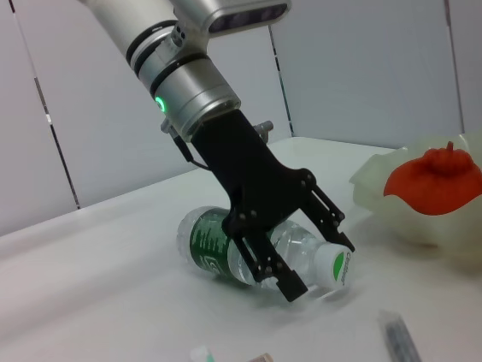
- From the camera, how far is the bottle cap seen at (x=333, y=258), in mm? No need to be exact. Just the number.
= 376
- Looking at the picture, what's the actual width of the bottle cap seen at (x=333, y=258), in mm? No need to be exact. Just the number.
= 26
